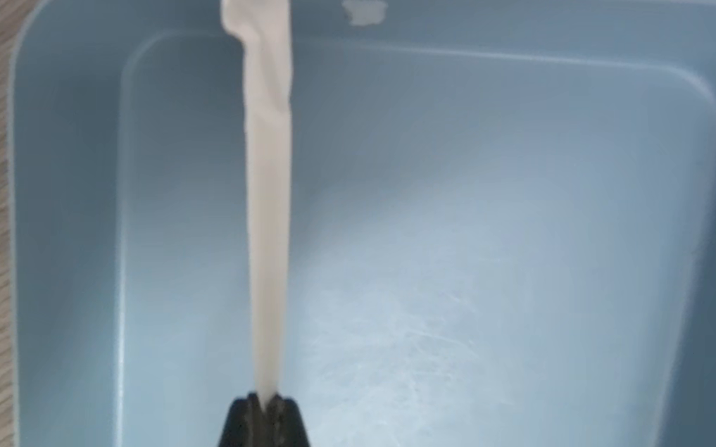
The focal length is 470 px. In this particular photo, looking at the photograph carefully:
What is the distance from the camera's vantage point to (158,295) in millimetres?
136

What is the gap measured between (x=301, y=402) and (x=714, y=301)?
0.382 ft

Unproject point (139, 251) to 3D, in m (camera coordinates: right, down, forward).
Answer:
(-0.064, 0.008, 0.132)

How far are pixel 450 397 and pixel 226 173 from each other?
0.09 m

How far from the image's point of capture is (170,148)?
0.412ft

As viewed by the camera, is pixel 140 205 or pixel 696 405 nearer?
pixel 140 205

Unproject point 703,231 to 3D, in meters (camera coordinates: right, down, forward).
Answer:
(0.090, 0.000, 0.144)

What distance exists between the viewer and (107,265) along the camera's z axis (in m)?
0.13

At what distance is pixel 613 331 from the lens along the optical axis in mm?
152

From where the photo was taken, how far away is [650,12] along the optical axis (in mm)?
97

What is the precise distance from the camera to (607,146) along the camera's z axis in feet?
0.45

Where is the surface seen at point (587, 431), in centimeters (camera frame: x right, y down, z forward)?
(6.5, 5.5, 16.1)

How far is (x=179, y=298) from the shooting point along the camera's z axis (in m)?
0.14

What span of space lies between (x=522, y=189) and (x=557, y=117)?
0.02 meters

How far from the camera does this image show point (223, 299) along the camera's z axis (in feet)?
0.46

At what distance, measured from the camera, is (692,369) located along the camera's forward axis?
155 mm

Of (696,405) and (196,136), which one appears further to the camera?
(696,405)

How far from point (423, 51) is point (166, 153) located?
0.247 ft

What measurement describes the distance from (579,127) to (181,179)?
0.11m
